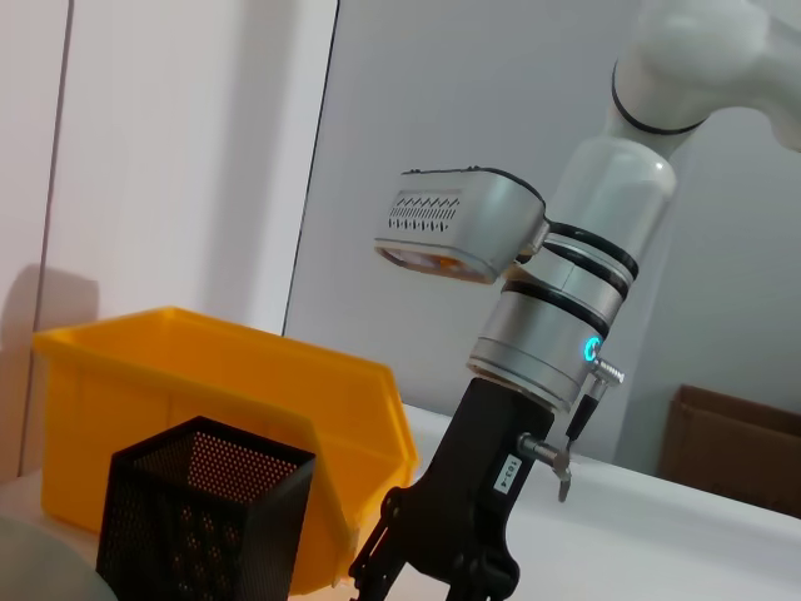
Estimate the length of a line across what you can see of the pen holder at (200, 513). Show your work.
Actual size ≈ 9.8 cm
Edges: (105, 500), (301, 529)
Size in the image = √((301 − 105)² + (529 − 500)²) = 198 px
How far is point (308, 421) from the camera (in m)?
0.41
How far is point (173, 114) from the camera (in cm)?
60.0
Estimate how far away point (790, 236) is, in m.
2.69
